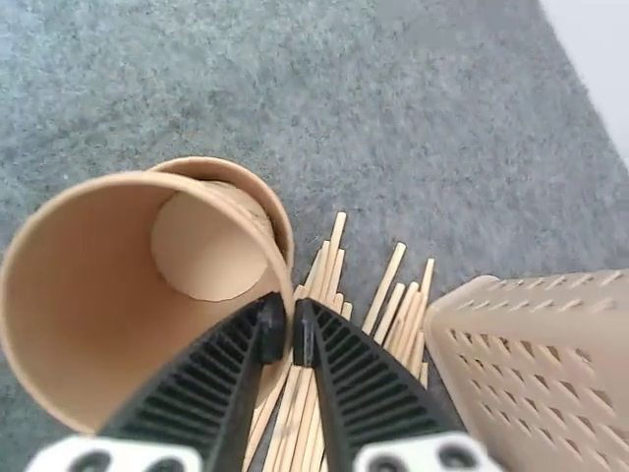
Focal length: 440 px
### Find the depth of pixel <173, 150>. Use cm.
26.1 centimetres

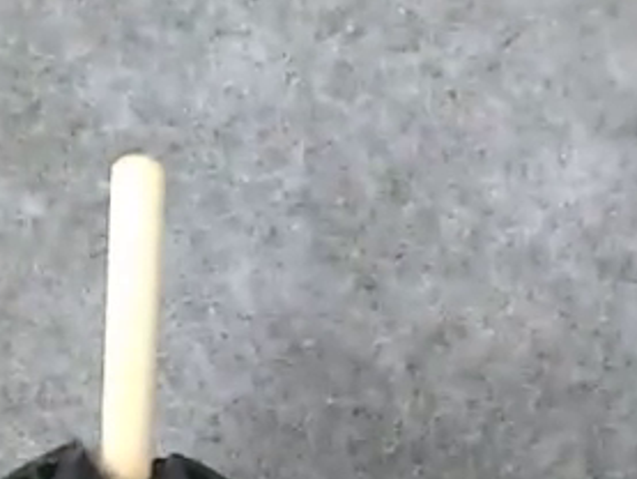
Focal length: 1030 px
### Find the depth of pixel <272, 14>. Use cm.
17.6 centimetres

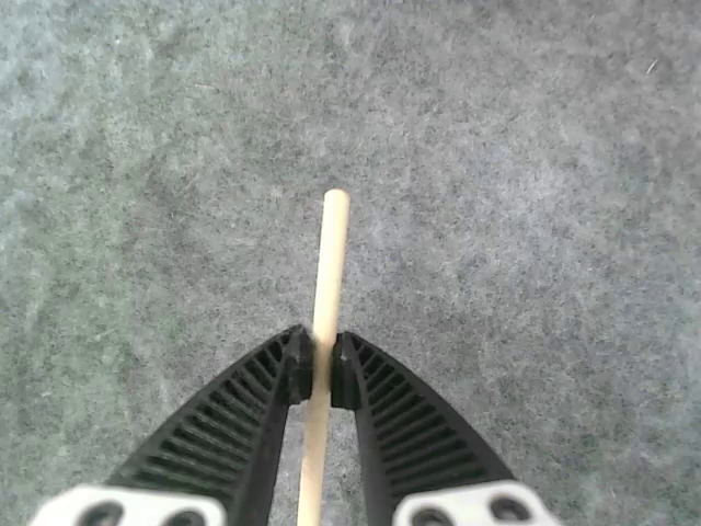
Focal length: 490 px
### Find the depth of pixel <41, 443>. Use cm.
15.8 centimetres

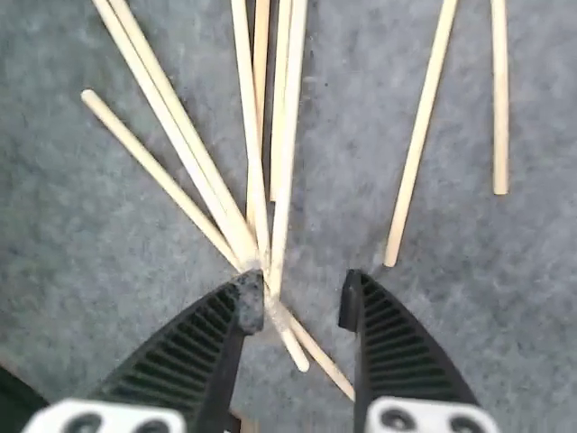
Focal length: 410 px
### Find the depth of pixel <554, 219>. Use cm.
19.0 centimetres

